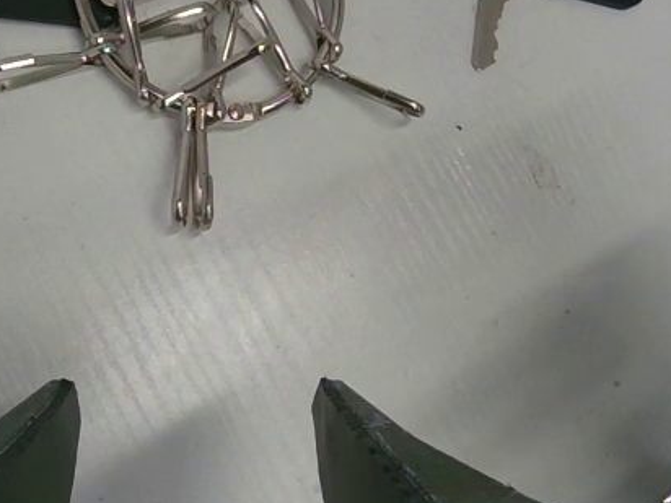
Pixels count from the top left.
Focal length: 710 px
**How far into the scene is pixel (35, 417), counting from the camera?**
10.8cm

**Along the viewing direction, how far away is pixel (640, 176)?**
26.9cm

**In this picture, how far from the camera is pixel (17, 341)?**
17.5cm

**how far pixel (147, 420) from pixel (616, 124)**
19.1cm

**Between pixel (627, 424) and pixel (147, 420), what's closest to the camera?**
pixel (147, 420)

